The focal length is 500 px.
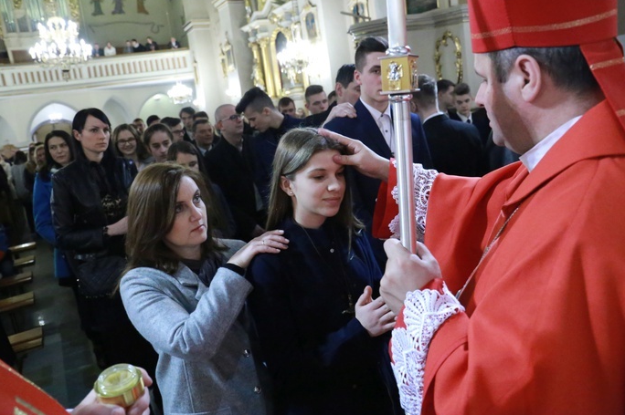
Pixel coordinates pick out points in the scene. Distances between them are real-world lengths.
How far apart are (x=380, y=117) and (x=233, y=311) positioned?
1.63 meters

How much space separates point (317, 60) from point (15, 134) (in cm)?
1303

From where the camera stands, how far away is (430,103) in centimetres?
365

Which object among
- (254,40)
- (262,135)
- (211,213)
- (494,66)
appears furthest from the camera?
(254,40)

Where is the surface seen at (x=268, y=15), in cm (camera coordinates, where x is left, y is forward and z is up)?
(122, 1366, 528)

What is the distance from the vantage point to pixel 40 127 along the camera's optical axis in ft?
65.5

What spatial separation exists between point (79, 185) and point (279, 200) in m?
1.61

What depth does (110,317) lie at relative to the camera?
9.27ft

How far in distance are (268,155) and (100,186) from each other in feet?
4.06

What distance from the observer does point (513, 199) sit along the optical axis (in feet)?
3.51

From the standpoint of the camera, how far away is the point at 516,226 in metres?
1.02

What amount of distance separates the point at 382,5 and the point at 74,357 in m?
6.62

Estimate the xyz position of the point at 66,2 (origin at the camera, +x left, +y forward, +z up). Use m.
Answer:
(9.78, 19.75, 8.17)

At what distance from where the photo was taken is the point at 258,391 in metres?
1.64

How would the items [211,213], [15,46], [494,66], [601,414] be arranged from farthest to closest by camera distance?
1. [15,46]
2. [211,213]
3. [494,66]
4. [601,414]

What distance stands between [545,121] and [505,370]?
0.51 metres

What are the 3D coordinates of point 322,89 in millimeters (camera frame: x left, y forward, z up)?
(-112, 5871, 1387)

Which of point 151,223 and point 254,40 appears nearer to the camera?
point 151,223

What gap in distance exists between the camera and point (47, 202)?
3934 millimetres

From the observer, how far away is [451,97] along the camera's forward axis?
17.2ft

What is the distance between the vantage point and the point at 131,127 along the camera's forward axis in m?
4.29

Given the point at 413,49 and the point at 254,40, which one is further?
the point at 254,40

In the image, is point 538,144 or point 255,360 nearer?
point 538,144
